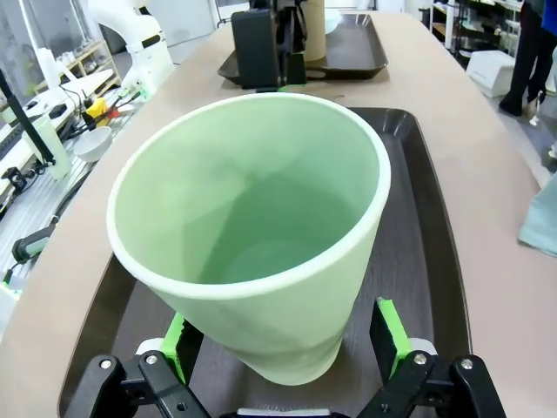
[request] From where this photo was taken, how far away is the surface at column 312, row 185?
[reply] I'd say 0.131 meters.
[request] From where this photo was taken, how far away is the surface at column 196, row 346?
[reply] I'd say 0.123 meters.
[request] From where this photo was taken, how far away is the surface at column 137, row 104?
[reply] I'd say 0.842 meters.
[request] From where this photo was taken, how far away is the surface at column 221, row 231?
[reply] I'd say 0.141 meters.
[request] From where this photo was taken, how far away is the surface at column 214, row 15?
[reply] I'd say 3.542 meters.
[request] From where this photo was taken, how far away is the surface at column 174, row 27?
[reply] I'd say 3.657 meters.
